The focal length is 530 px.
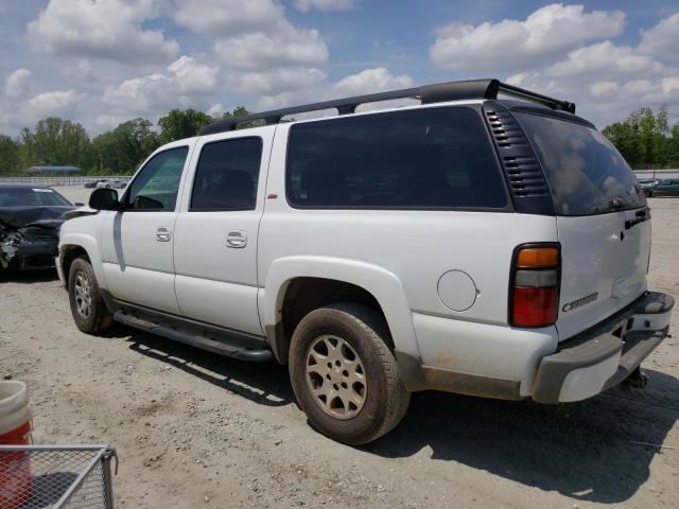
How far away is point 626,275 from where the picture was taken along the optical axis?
3.18 m

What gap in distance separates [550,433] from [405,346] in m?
1.30

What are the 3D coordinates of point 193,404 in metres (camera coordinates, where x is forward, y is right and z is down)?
(3.93, -1.08, 1.11)

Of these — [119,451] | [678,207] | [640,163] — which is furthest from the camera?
[640,163]

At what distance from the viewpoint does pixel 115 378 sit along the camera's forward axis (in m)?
4.48

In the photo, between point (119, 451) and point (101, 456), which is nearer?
point (101, 456)

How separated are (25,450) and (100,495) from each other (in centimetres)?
39

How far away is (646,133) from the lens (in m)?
60.8

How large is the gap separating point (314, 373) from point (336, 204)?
3.61 ft

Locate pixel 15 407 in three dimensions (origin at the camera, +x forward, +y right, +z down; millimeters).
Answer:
(2604, -1593, 754)

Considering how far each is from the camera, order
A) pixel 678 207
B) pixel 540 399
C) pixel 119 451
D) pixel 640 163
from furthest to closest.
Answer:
pixel 640 163 > pixel 678 207 > pixel 119 451 > pixel 540 399

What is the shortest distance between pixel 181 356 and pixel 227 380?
2.72ft

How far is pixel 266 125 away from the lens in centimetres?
396

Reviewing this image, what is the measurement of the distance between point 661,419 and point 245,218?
10.4 ft

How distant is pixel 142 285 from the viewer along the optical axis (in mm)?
4656

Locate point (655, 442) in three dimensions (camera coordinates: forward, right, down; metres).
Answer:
(3.29, 1.96, 1.17)

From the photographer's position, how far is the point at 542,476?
2939mm

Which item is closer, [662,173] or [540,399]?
[540,399]

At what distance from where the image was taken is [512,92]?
3.19 m

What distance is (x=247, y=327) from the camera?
12.6 feet

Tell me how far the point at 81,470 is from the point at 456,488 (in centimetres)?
209

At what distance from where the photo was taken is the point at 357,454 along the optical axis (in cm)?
322

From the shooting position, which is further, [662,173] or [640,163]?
[640,163]
